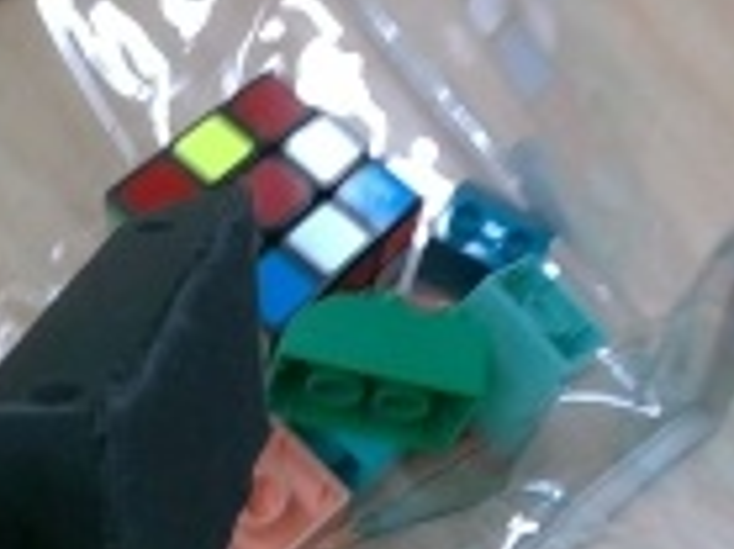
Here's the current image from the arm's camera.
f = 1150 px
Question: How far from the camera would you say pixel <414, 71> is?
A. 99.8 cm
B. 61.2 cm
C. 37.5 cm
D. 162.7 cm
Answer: C

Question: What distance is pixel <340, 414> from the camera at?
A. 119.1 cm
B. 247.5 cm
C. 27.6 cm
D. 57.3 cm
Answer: C

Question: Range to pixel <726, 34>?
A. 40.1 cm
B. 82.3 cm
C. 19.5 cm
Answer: A

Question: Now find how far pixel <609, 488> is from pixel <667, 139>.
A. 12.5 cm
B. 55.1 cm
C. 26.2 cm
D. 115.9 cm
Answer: A

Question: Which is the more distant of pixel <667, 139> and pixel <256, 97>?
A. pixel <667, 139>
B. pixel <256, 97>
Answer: A

